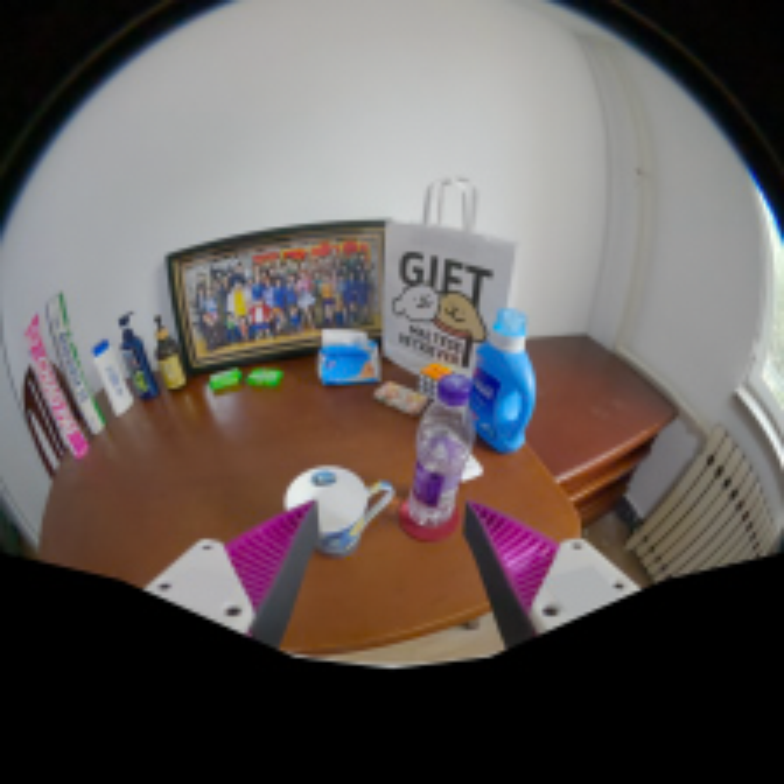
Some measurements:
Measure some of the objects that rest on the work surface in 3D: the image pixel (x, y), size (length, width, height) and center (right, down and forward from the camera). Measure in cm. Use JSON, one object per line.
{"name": "white mug", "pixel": [344, 516], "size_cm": [11.3, 8.8, 10.6], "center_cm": [-6.5, 16.3, 35.4]}

